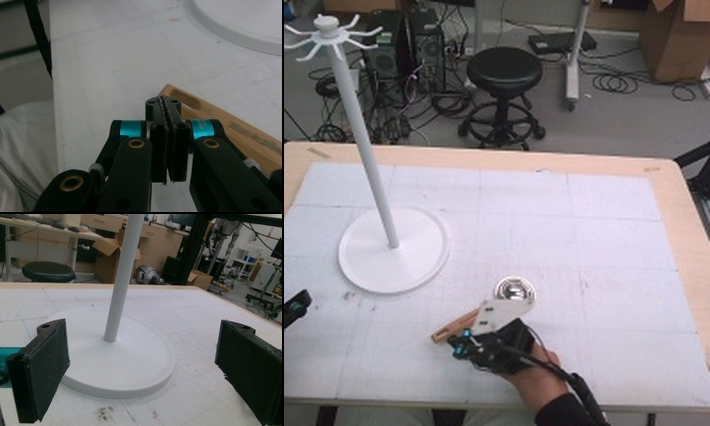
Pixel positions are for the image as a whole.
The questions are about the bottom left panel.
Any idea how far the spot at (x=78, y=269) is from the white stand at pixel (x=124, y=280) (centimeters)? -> Close to 263.4 cm.
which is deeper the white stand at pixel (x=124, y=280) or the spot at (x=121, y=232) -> I'd go with the spot at (x=121, y=232).
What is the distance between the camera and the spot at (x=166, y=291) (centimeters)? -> 66.9 cm.
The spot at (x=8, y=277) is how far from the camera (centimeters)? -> It's roughly 166.1 cm from the lens.
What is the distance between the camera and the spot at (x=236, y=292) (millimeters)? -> Roughly 3807 mm.
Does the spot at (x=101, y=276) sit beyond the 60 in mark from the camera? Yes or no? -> yes
